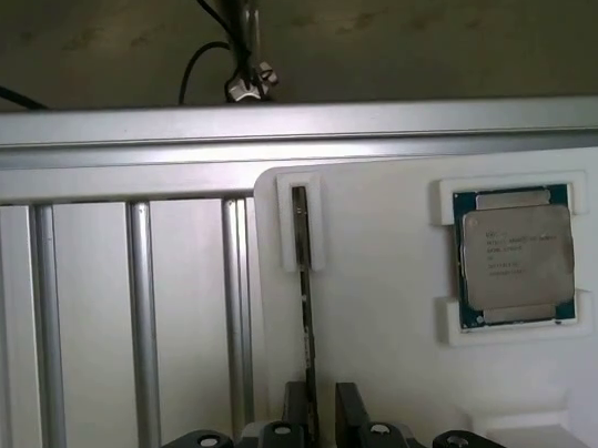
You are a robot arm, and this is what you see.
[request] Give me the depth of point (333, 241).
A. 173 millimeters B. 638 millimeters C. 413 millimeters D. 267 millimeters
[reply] A
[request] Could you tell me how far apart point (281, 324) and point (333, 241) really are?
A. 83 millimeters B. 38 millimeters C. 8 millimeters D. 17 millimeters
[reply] B
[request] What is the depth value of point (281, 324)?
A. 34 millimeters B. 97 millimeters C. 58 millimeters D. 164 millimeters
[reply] D
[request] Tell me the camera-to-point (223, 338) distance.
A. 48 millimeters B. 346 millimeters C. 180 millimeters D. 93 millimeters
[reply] C
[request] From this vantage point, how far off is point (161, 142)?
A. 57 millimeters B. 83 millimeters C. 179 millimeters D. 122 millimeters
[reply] C
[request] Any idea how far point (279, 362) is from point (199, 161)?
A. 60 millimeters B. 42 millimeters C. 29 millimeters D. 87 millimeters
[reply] D
